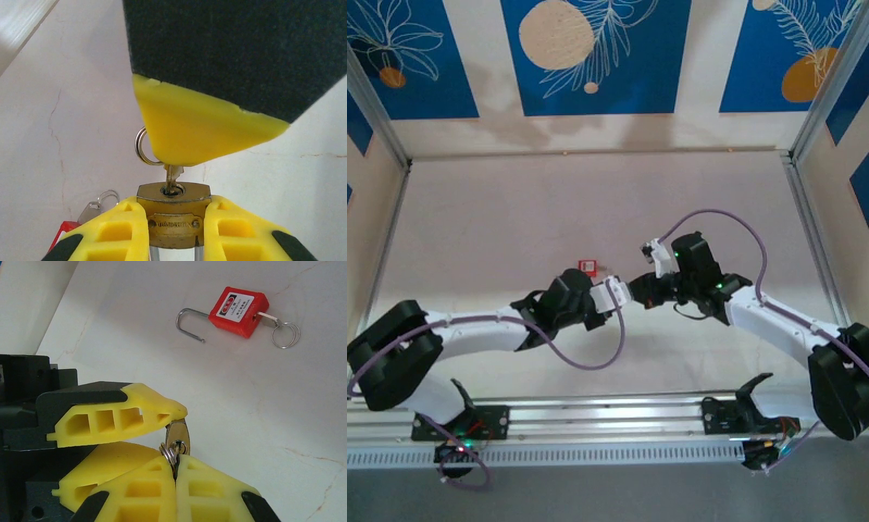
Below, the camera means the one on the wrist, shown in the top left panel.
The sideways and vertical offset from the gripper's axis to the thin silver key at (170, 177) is 0.3 centimetres left and 1.6 centimetres up.
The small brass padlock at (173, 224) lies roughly 1.2 centimetres from the fingertips.
